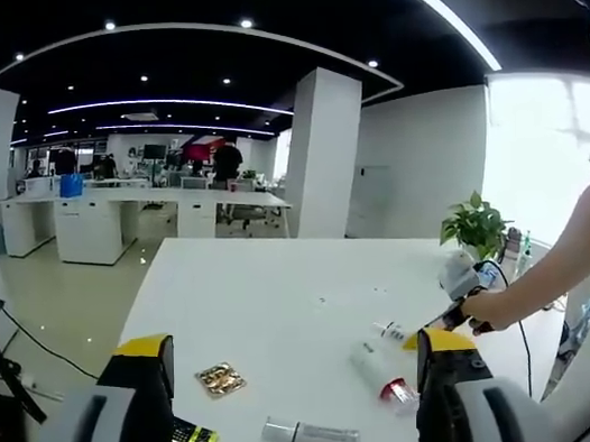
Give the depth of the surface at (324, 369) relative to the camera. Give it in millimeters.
356 mm or so.

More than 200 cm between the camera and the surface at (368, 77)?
yes

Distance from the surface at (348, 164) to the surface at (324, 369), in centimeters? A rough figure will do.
284 cm

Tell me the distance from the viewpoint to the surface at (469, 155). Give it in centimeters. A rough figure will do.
It's about 205 cm away.

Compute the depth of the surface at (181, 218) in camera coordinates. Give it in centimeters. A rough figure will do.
About 214 cm from the camera.

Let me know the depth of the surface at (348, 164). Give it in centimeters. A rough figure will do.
The depth is 294 cm.

